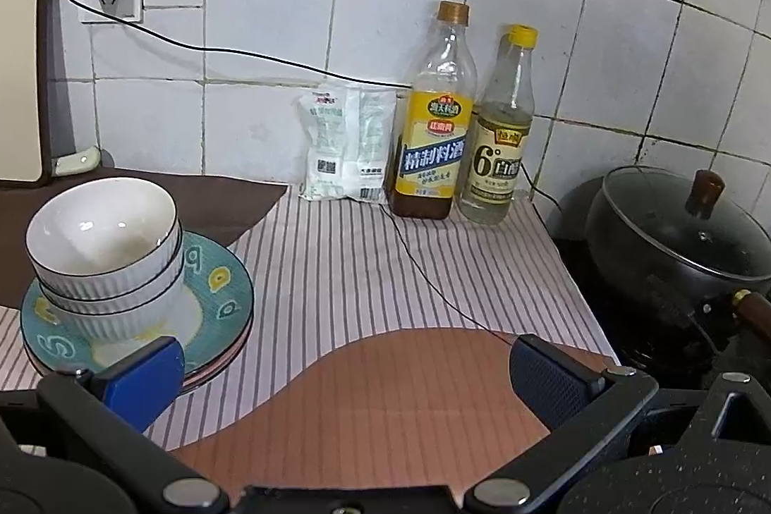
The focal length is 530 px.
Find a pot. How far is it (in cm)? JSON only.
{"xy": [669, 241], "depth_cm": 47.1}
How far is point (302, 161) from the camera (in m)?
0.683
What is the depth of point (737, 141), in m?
0.671
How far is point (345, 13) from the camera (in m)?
0.578
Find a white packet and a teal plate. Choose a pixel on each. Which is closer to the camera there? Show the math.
White packet: at (348, 120), depth ≈ 62.4 cm
Teal plate: at (211, 324), depth ≈ 42.0 cm
Depths: 42.0 < 62.4
Closer: teal plate
